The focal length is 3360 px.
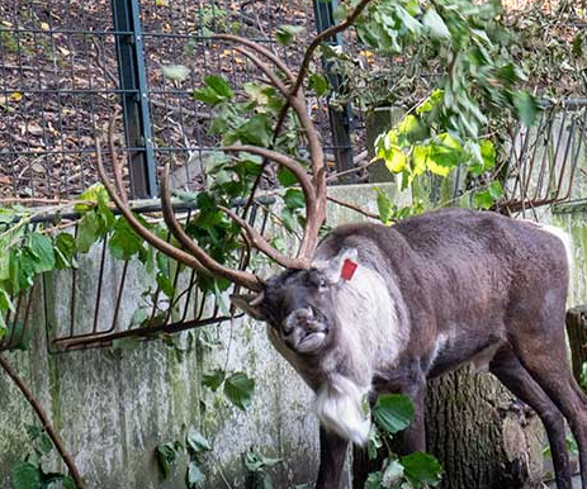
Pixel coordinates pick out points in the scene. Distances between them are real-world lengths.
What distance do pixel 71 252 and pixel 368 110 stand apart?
180 inches

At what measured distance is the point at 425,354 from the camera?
14.9 m

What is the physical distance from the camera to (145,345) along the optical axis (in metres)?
15.2

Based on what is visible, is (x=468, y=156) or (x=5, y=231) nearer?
(x=5, y=231)

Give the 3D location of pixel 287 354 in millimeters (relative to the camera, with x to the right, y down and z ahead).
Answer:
(-26, 457, 13997)

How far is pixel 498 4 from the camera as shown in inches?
558

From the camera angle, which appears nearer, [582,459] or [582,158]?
[582,459]

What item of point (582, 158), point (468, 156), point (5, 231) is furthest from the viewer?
point (582, 158)

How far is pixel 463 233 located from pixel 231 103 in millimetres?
1571

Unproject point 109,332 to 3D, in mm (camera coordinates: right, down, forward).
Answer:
(-810, 388, 14778)

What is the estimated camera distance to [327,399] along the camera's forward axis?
45.9ft

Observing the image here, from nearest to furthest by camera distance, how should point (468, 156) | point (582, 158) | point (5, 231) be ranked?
point (5, 231) → point (468, 156) → point (582, 158)

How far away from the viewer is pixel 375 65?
19.5m

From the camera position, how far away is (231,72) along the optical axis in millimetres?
18444

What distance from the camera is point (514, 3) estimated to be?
838 inches

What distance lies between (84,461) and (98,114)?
354 cm

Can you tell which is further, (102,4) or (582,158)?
(582,158)

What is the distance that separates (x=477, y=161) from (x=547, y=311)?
31.0 inches

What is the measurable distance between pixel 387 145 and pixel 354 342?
2.59 meters

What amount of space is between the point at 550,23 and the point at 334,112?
2.64 m

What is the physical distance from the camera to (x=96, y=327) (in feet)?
48.4

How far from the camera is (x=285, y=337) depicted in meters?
13.6

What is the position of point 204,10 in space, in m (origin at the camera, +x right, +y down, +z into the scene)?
(-0.50, -1.31, 18.77)
